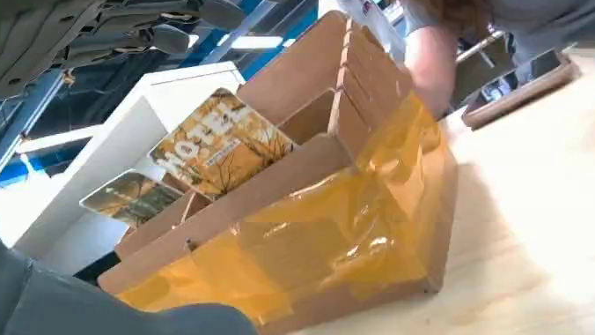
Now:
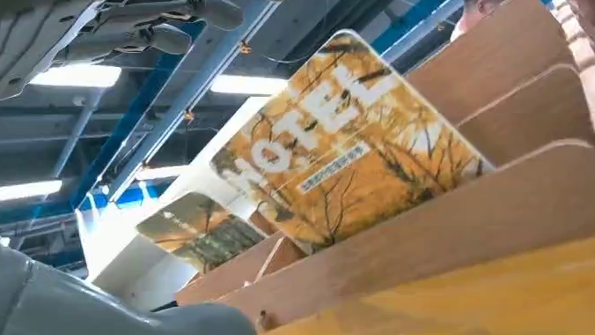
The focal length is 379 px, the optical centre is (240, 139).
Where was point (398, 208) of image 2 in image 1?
[258, 170]
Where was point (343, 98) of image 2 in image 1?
[224, 118]
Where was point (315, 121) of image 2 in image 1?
[210, 129]
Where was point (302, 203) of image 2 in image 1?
[206, 172]
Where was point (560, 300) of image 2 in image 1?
[325, 202]
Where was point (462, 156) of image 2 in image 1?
[284, 142]
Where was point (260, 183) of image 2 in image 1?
[180, 164]
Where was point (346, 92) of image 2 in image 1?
[225, 115]
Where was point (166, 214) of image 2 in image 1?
[108, 189]
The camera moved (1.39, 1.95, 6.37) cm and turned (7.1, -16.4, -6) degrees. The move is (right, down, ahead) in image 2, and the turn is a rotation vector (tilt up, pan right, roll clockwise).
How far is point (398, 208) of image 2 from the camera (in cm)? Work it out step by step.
Match in image 1: (258, 170)
Lens distortion: small
With the camera's turn undone = (258, 170) rotated by (-7.1, 16.4, 6) degrees = (366, 229)
Disparity in x = 366 - 398 = -32 px
Pixels from centre = 366 - 240 = 126 px
Depth = (focal length * move right - pixels from centre * move ahead) / disparity = (379 * 1.39 - 126 * 6.37) / (-32) = (526.81 - 802.62) / (-32) = -275.81 / (-32) = 8.6 cm
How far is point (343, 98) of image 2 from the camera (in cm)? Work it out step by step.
Match in image 1: (224, 118)
Lens distortion: small
With the camera's turn undone = (224, 118) rotated by (-7.1, 16.4, 6) degrees = (334, 170)
Disparity in y = 170 - 98 = 72 px
Pixels from centre = 170 - 139 = 31 px
Depth = (focal length * move down - pixels from centre * move ahead) / disparity = (379 * 1.95 - 31 * 6.37) / 72 = (739.05 - 197.47) / 72 = 541.58 / 72 = 7.5 cm
